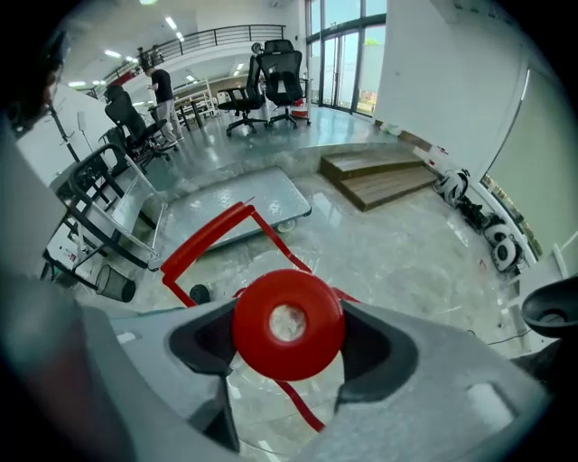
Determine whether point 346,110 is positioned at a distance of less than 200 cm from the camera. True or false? False.
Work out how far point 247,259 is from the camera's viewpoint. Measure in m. Maybe 0.827 m.
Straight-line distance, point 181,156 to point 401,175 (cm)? Roughly 268.9 cm.
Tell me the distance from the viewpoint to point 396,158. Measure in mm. I'd estimate 1363 mm.
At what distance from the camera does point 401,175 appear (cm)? I'd say 128.4 cm.
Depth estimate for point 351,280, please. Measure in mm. 734 mm from the camera.
